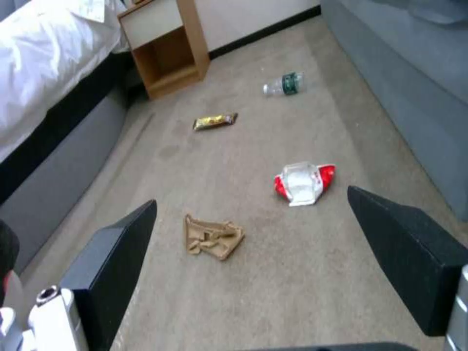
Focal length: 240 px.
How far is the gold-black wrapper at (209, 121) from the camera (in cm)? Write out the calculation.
Physical size ≈ 20.4 cm
Opposite edges: (193, 125), (236, 117)
Size in the image = √((236 − 193)² + (125 − 117)²) = 44 px
Depth = focal length × physical size ÷ size in the image = 240 × 20.4 ÷ 44 = 111.3 cm
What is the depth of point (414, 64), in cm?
47.2
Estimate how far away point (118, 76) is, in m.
1.51
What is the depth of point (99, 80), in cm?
133.2
